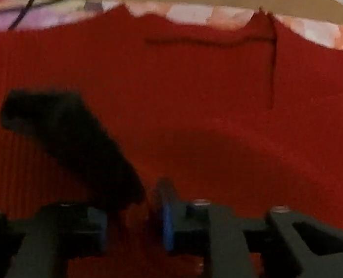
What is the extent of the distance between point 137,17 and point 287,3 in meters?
0.24

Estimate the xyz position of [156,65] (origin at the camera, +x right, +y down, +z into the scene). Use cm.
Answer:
(-1.1, -5.7, 27.8)

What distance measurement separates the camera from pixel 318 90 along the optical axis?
0.946 feet

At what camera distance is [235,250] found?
80 mm

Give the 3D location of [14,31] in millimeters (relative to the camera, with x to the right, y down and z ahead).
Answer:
(-127, -86, 265)

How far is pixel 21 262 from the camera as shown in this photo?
69 millimetres

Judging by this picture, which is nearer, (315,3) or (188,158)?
(188,158)

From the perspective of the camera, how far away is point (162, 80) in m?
0.27

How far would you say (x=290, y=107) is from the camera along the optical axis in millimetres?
263

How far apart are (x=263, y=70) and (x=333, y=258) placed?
246mm

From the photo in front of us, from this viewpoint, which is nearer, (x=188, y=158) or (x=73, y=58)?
(x=188, y=158)

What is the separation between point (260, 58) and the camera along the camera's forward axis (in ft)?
1.01

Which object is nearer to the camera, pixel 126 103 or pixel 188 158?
pixel 188 158

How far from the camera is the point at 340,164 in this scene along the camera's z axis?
0.755 ft

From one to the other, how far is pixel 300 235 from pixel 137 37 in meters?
0.24

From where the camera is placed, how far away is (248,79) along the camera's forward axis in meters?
0.29

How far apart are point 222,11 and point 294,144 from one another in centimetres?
18.8
